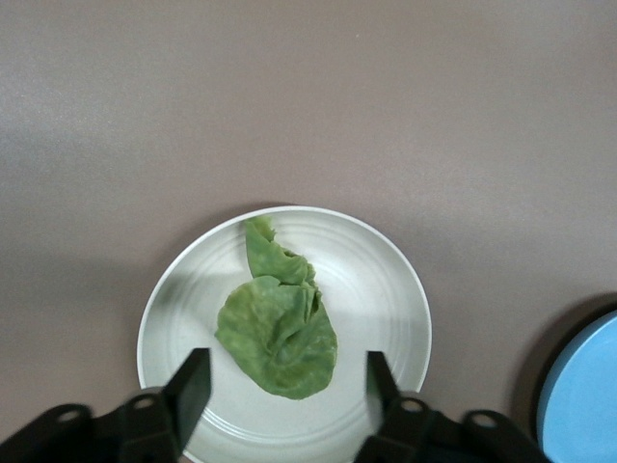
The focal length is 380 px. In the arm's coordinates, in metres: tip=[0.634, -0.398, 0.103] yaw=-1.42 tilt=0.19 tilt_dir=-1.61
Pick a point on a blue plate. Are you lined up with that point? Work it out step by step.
Blue plate: at (576, 407)
Where the gripper would land: (272, 316)
Offset right in the picture ≈ 0.258 m
Offset up in the picture ≈ -0.108 m
Picture right, in the arm's axes = (cos(yaw), sin(yaw)) = (cos(-1.42), sin(-1.42)) = (0.150, -0.989)
Picture up, in the arm's axes = (-sin(yaw), cos(yaw)) = (0.989, 0.150)
Move = offset right * picture right + offset up * picture up = 0.258 * (0.150, -0.989) + (-0.108) * (0.989, 0.150) = (-0.068, -0.271) m
New position = tip + move = (0.634, -0.398) + (-0.068, -0.271) = (0.566, -0.669) m
Length of the move = sqrt((-0.068)^2 + (-0.271)^2) = 0.279 m
Lined up (within 0.02 m)? 0.279 >= 0.02, so no
